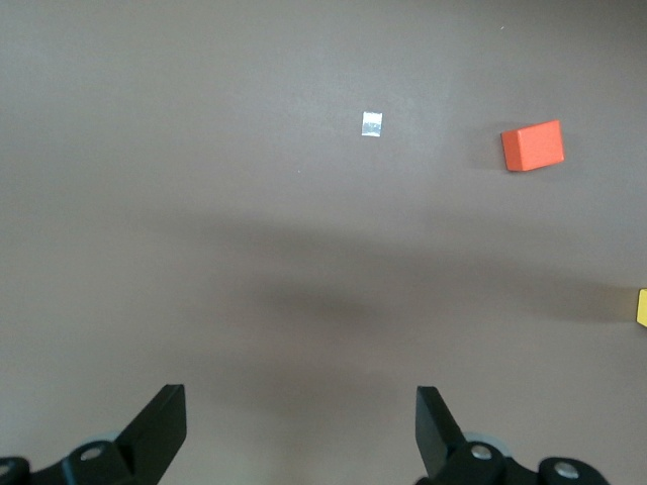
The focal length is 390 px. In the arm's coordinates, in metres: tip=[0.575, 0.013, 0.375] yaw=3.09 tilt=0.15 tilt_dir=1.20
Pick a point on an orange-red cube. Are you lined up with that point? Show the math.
Orange-red cube: at (533, 147)
Going straight down, the gripper lands at: (332, 227)
Gap right in the picture ≈ 0.240 m
Gap up in the picture ≈ 0.104 m
Picture right, in the arm's axes = (cos(yaw), sin(yaw)) = (cos(3.09), sin(3.09)) = (-0.999, 0.052)
Picture up, in the arm's axes = (-sin(yaw), cos(yaw)) = (-0.052, -0.999)
Move = gap right × picture right + gap up × picture up = 0.240 × (-0.999, 0.052) + 0.104 × (-0.052, -0.999) = (-0.245, -0.091) m
New position = tip + move = (0.575, 0.013) + (-0.245, -0.091) = (0.330, -0.078) m
Length of the move = √((-0.245)² + (-0.091)²) = 0.261 m
Lined up (within 0.02 m)? 0.261 ≥ 0.02, so no
